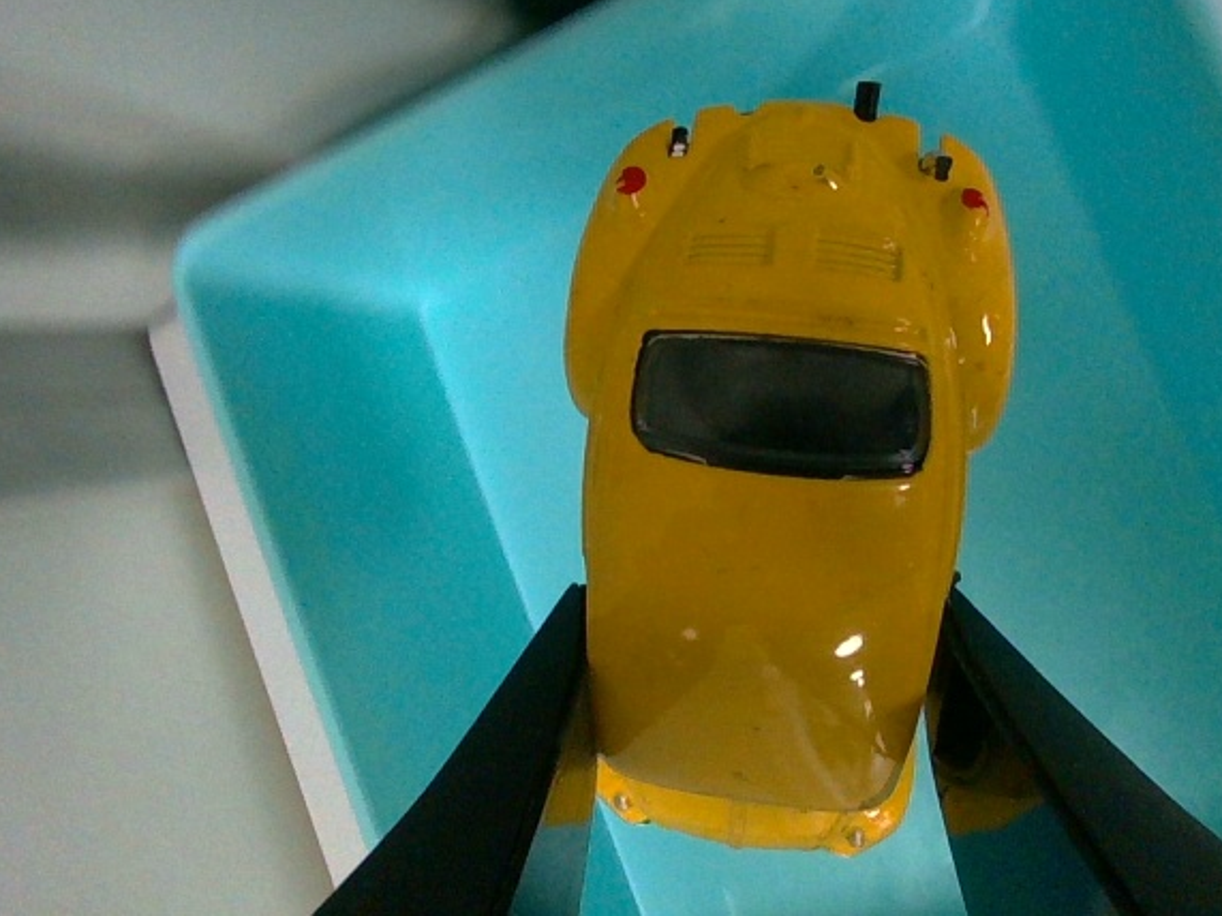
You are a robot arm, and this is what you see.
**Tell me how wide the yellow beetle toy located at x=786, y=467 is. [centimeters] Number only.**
3.4

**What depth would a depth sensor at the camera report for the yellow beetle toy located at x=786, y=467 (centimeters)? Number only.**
7.4

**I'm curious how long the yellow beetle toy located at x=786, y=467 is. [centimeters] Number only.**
7.7

